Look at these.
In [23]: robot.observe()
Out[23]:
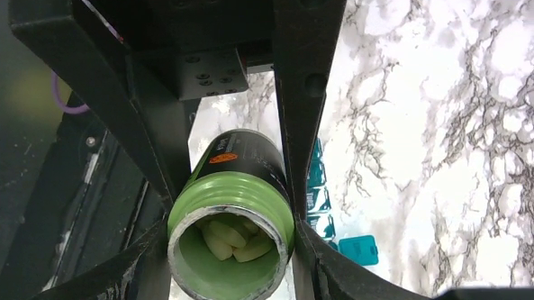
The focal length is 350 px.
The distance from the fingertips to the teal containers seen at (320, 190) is 24.1 centimetres.
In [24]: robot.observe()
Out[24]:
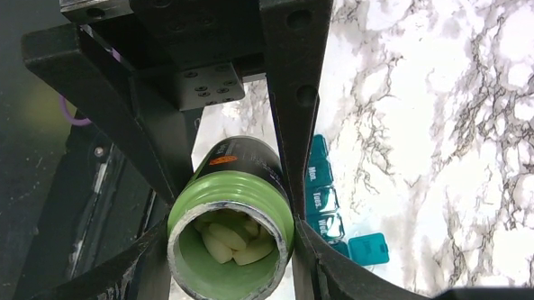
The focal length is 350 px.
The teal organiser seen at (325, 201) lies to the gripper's right.
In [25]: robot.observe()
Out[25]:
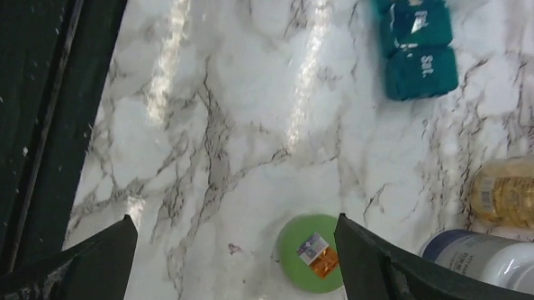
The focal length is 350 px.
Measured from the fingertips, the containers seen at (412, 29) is 16.9 centimetres away.
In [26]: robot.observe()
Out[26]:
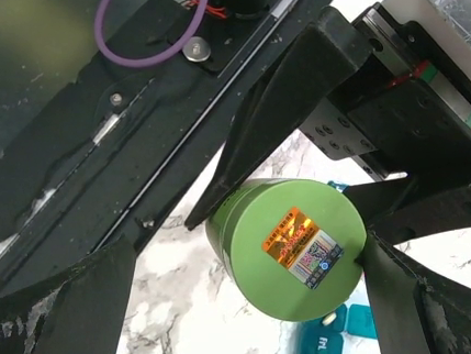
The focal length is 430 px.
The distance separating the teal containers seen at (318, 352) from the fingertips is 27.3 centimetres.
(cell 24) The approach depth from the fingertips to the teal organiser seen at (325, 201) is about 13.9 centimetres.
